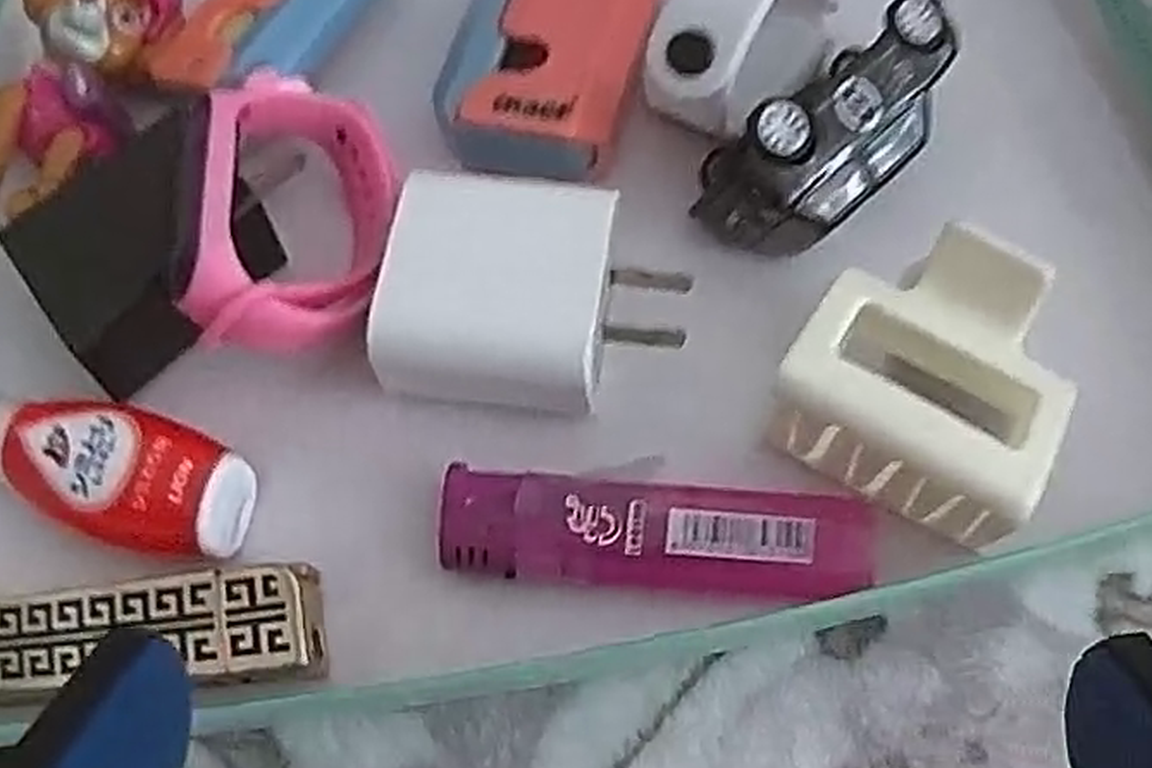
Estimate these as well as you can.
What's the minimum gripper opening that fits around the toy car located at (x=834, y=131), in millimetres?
27 millimetres.
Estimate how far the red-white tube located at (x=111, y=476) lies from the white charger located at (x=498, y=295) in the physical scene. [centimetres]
8.4 centimetres.
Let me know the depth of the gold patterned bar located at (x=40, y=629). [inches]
7.0 inches.
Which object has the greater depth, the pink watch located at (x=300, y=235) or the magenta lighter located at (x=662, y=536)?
The pink watch.
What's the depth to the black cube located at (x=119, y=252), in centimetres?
20.0 centimetres.
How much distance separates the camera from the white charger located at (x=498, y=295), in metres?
0.194 metres.
